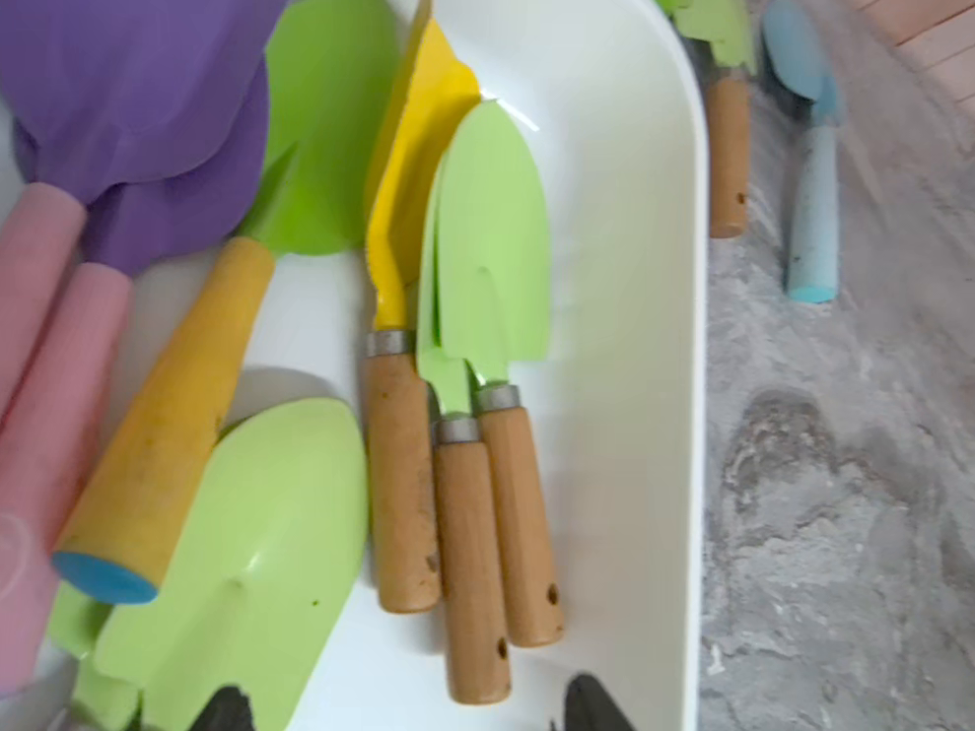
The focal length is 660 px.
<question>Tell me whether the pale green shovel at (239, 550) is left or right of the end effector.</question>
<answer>Left</answer>
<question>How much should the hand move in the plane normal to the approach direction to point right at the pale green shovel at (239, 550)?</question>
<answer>49 millimeters left, 50 millimeters down</answer>
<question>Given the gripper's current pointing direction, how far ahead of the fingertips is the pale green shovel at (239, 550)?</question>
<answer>82 millimeters</answer>
